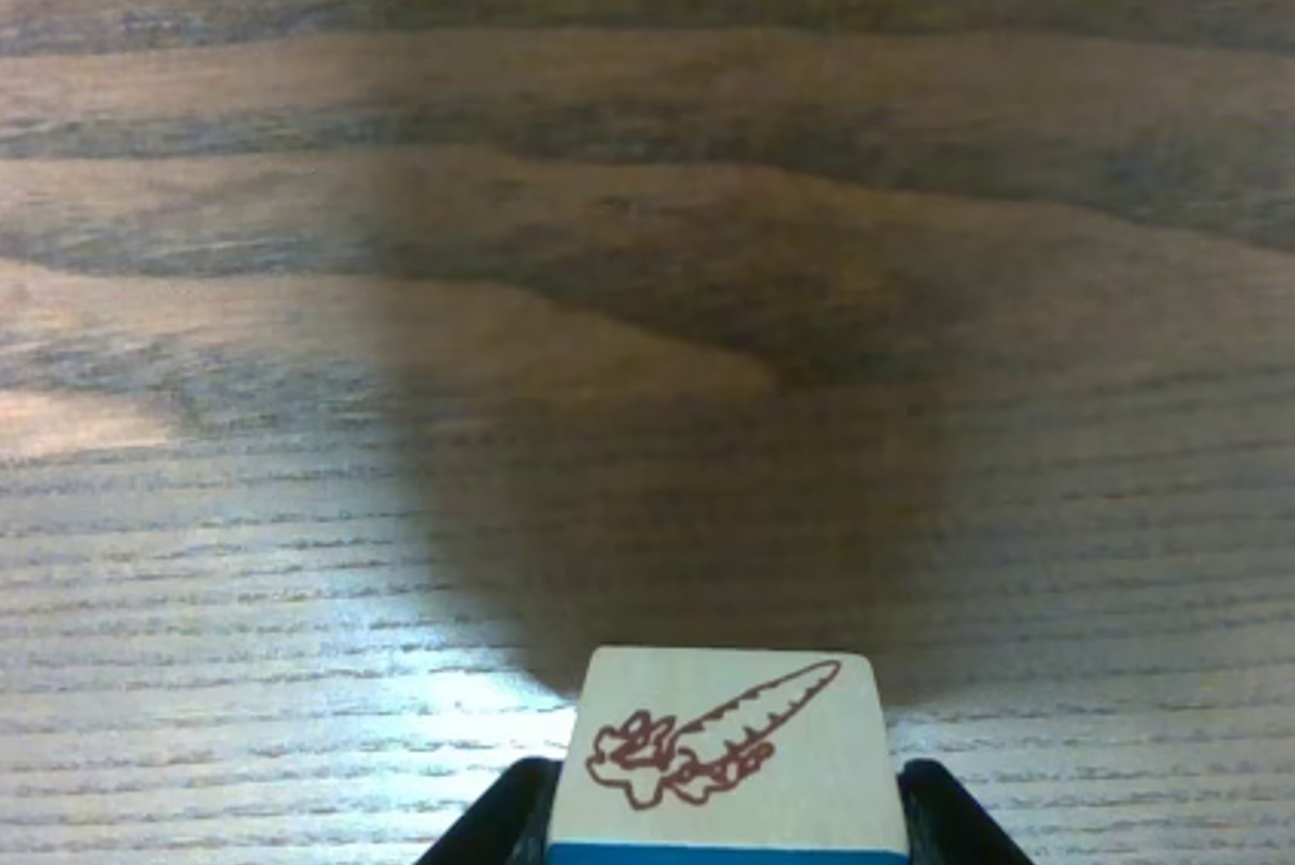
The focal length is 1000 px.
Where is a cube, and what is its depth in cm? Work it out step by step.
Position in the image: (728, 835)
Edges: (551, 828), (902, 828)
Apparent span = 902 - 551 = 351 px
Real span: about 2.8 cm
Depth = focal length * real span / apparent span = 1000 * 2.8 / 351 = 8.0 cm
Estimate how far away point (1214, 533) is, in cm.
10.1
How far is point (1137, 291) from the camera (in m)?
0.093
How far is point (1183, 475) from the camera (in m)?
0.099
